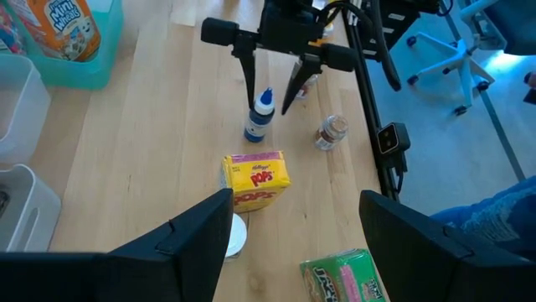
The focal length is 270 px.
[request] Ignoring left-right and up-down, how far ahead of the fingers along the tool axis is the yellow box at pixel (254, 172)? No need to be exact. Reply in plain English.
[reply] Close to 0.16m.
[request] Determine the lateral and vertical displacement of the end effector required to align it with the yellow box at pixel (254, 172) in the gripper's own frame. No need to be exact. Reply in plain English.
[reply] It's 0.03m to the left and 0.06m down in the gripper's frame.
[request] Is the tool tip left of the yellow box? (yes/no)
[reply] No
